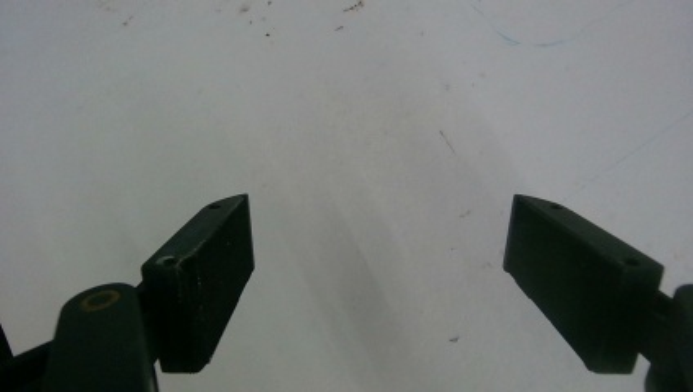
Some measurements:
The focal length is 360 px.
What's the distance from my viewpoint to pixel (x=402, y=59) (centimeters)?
around 19.9 centimeters

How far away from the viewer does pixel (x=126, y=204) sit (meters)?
around 0.182 meters

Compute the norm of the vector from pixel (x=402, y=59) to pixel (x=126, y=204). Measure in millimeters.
around 167 millimeters

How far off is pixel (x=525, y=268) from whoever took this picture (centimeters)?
around 9.4 centimeters

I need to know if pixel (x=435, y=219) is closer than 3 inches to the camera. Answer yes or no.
no

